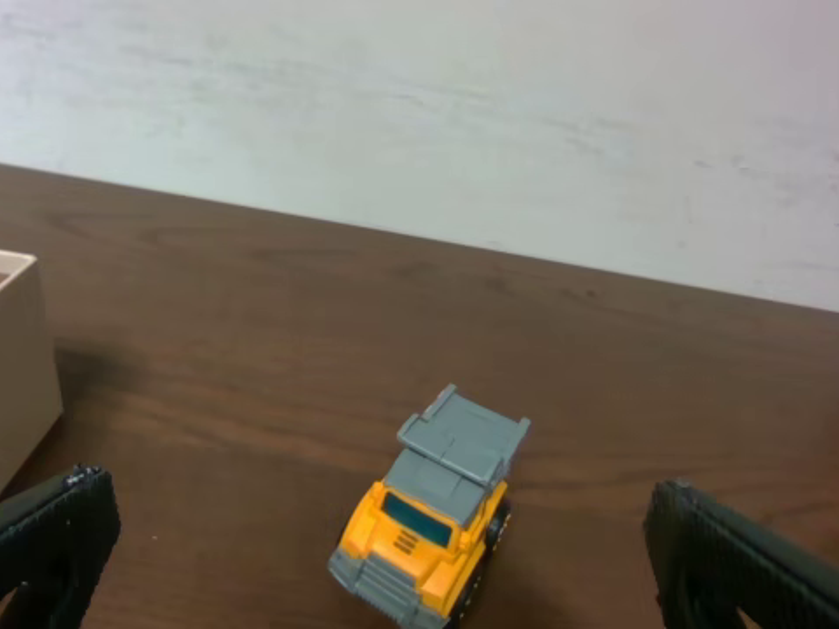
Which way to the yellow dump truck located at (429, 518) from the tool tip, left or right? right
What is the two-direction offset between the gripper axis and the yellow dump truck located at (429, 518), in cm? right 2.1 centimetres, down 10.4 centimetres
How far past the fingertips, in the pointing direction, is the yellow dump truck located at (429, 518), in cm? 10.6 centimetres
